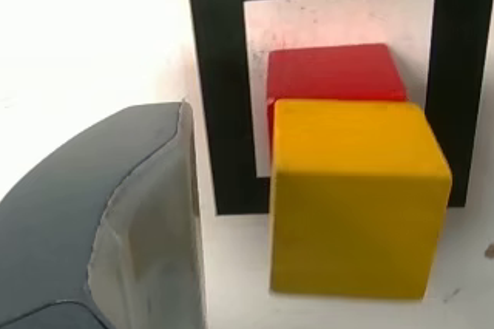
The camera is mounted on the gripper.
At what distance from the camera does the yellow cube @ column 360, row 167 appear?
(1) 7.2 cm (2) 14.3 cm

(2)

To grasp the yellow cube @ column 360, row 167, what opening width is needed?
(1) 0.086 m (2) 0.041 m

(2)

